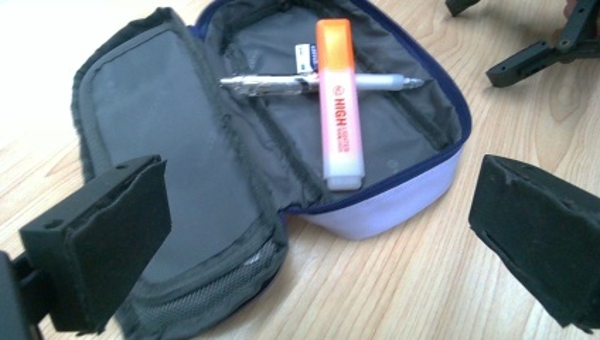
How far are the spot at x=483, y=296 and the spot at x=336, y=50 from each other (cm)?

Roughly 17.8 cm

camera distance: the spot at x=336, y=50 less than the spot at x=483, y=296?

Nope

I want to know how far the spot at x=232, y=315 is from the camera. Report lengths in cm.

Roughly 16.8 cm

Next, the distance between the spot at x=469, y=250 and the spot at x=532, y=269. Report lengths in cm.

Roughly 12.8 cm

which of the spot at x=532, y=269 and the spot at x=48, y=152 does the camera see from farther away

The spot at x=48, y=152

I want to know how far the spot at x=469, y=250 is from the camera. Report lengths in cm.

Roughly 18.6 cm

Need depth of the spot at x=338, y=104 from the camera. Report lengths in cm.

Roughly 20.1 cm

